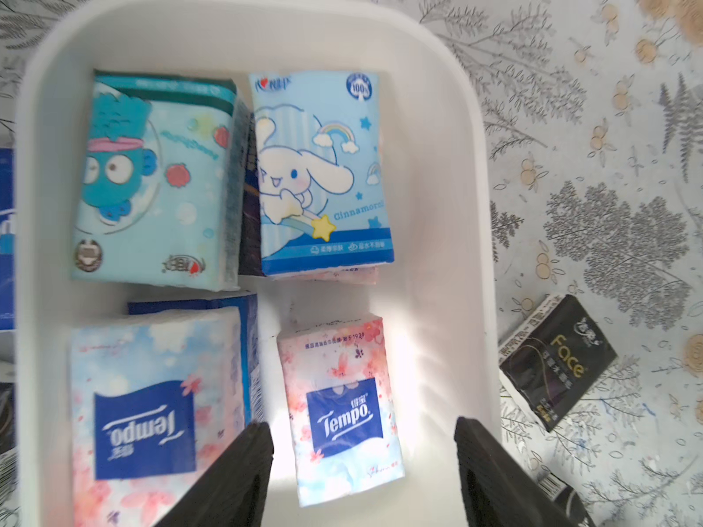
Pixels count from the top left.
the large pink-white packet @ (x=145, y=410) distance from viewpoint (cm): 10.2
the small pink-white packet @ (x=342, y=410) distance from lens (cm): 13.7
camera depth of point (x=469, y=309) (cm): 12.8
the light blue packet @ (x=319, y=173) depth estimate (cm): 11.0
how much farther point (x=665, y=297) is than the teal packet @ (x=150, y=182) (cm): 10.4
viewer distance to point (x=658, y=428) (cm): 20.3
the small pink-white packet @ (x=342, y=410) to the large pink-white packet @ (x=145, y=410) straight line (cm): 7.6
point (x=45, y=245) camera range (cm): 9.7
